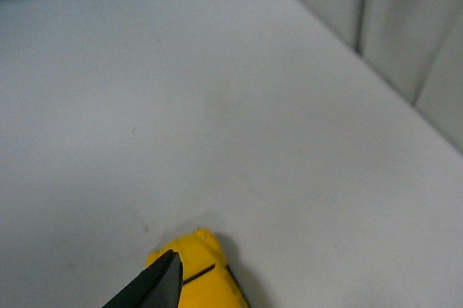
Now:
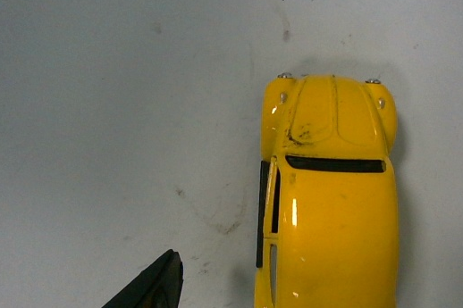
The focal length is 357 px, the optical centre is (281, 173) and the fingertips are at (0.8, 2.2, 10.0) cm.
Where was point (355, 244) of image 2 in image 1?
out of view
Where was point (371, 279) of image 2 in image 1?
out of view
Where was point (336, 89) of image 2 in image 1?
[179, 244]
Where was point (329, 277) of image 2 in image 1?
out of view
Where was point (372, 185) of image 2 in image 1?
[210, 278]
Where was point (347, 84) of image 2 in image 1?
[184, 238]
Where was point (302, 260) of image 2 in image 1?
out of view
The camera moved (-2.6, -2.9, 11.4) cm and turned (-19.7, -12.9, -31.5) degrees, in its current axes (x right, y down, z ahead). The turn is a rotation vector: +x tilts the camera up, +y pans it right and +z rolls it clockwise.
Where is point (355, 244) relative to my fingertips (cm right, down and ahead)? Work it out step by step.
Same point in image 1: out of view, so can't triangulate
Depth ≈ 9.6 cm
Right of the camera = (x - centre x) × depth / focal length = (355 - 281) × 9.6 / 357 = 2.0 cm
Down from the camera = (y - centre y) × depth / focal length = (244 - 173) × 9.6 / 357 = 1.9 cm
Offset = (right, down, depth) - fingertips = (2.0, 1.9, 9.6) - (0.8, 2.2, 10.0) = (1.2, -0.3, -0.4) cm
Would closing now pinch that exact spot? yes
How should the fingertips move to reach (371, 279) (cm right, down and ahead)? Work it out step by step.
Same point in image 1: out of view, so can't triangulate
Depth ≈ 9.6 cm
Right of the camera = (x - centre x) × depth / focal length = (371 - 281) × 9.6 / 357 = 2.4 cm
Down from the camera = (y - centre y) × depth / focal length = (279 - 173) × 9.6 / 357 = 2.9 cm
Offset = (right, down, depth) - fingertips = (2.4, 2.9, 9.6) - (0.8, 2.2, 10.0) = (1.6, 0.7, -0.4) cm
Would closing now pinch that exact spot? yes
